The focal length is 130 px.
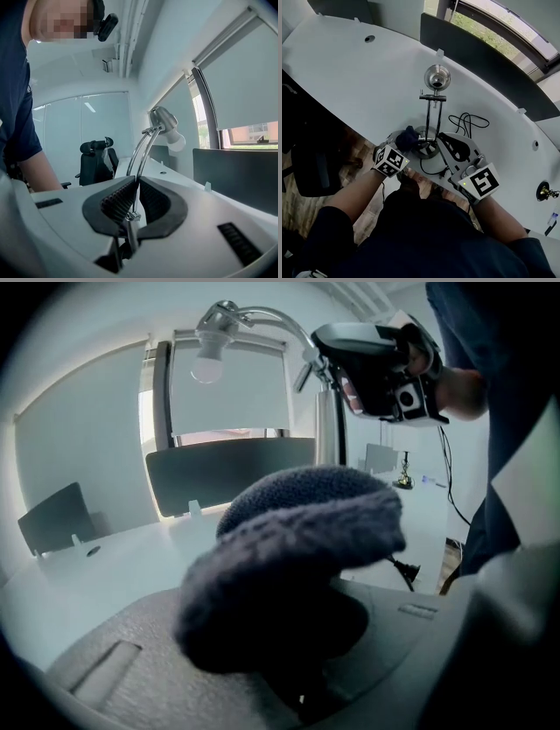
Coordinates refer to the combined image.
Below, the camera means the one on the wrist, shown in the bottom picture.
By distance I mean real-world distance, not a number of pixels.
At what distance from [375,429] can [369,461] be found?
0.56 meters

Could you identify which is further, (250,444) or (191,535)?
(250,444)

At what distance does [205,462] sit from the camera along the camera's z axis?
0.42 m

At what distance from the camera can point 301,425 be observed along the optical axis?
2.753 ft

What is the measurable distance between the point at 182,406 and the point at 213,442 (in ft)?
1.33

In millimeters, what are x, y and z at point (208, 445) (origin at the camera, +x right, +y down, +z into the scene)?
(-249, -209, 413)

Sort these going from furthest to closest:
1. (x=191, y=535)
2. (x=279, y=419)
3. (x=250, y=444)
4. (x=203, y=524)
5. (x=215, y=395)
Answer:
(x=279, y=419), (x=215, y=395), (x=250, y=444), (x=203, y=524), (x=191, y=535)

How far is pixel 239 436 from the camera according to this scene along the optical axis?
2.471 ft

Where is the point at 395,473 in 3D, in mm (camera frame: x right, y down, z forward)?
(1097, -291, 987)

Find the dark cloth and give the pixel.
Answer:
(298, 545)

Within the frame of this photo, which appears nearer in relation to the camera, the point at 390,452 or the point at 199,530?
the point at 199,530

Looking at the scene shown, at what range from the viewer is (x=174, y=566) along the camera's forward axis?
0.737 feet

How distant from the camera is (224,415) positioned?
0.62 meters

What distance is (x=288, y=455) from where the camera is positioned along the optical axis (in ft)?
1.88

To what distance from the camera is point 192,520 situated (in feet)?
1.40

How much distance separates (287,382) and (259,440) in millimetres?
645

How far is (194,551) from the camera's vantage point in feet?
0.90

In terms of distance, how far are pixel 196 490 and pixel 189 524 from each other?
0.13 metres
